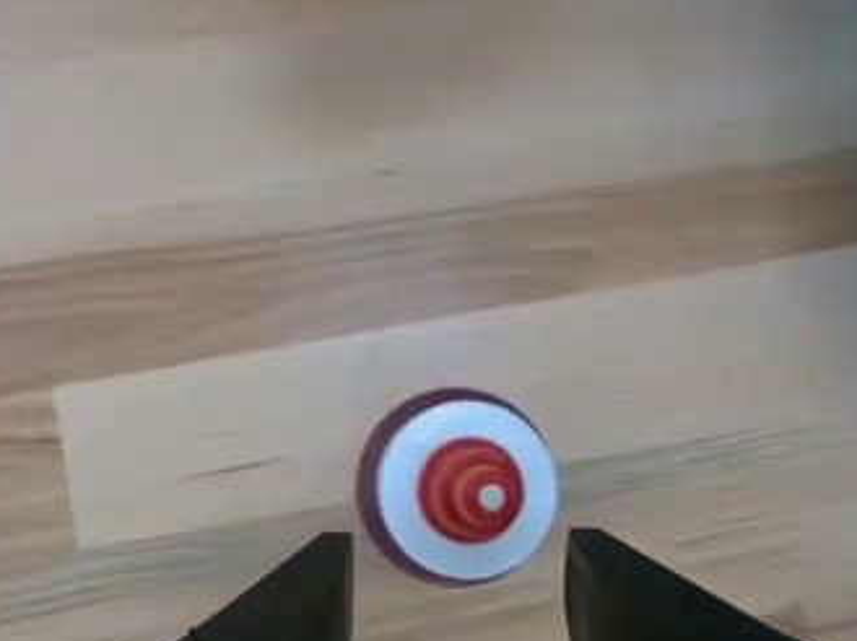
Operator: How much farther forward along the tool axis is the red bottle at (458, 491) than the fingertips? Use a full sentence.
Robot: The forward offset of the red bottle at (458, 491) from the gripper's fingertips along the gripper's pointing direction is 14 mm.
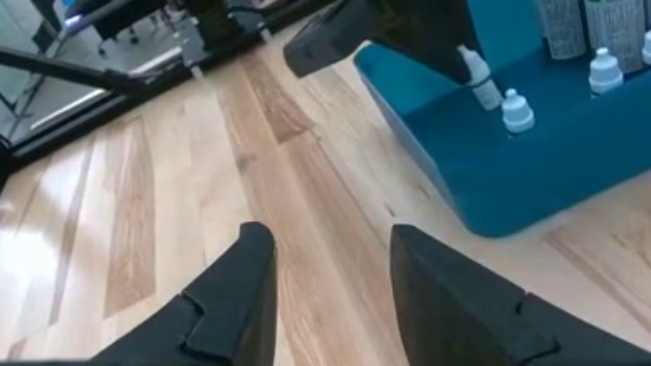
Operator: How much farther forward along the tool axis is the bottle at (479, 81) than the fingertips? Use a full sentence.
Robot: The forward offset of the bottle at (479, 81) from the gripper's fingertips along the gripper's pointing direction is 253 mm.
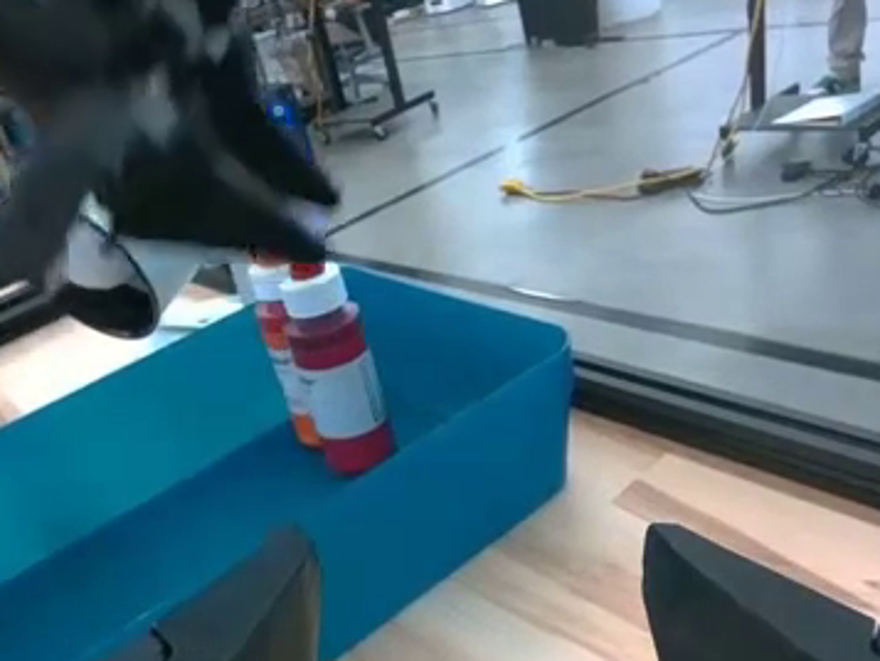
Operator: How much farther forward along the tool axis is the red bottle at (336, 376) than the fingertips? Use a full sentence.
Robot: The forward offset of the red bottle at (336, 376) from the gripper's fingertips along the gripper's pointing direction is 247 mm.
